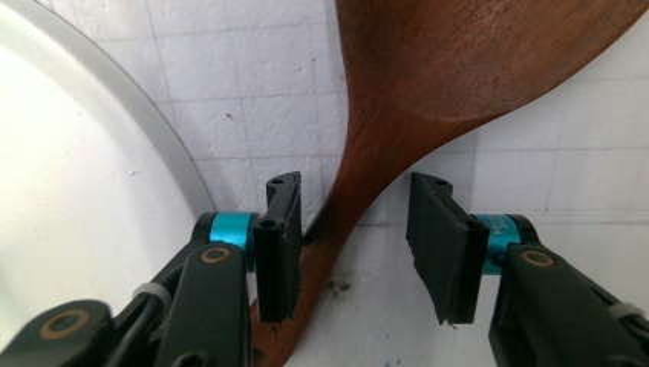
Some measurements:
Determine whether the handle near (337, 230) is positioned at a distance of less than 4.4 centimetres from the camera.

No.

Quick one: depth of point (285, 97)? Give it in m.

0.102 metres.

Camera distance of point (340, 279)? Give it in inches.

4.9 inches.

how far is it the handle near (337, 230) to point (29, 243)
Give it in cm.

11.6 centimetres.

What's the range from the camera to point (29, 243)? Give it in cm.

12.3 centimetres.

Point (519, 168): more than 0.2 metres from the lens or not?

No.

